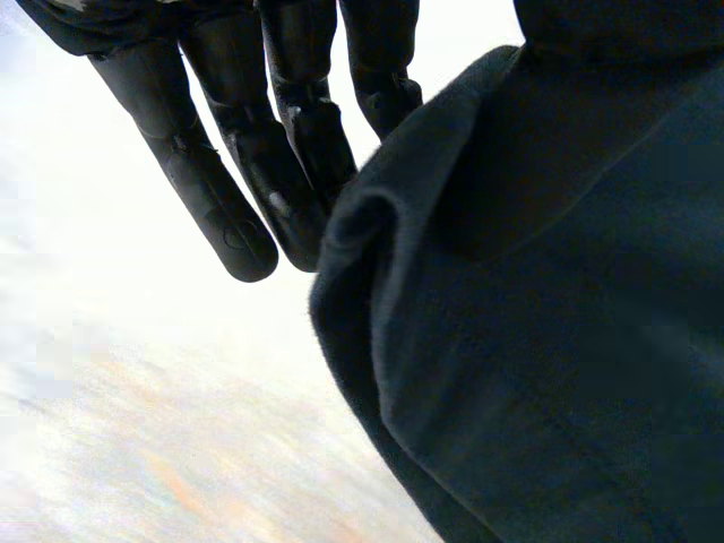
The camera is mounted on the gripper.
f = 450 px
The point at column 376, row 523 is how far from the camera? 0.584 m
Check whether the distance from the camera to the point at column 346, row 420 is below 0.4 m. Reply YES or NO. NO
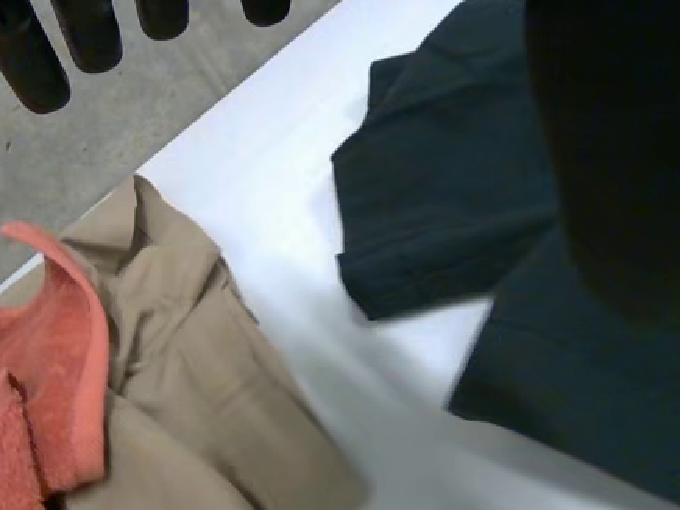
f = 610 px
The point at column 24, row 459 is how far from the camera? 0.269 m
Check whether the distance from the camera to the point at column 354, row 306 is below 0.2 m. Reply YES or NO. NO
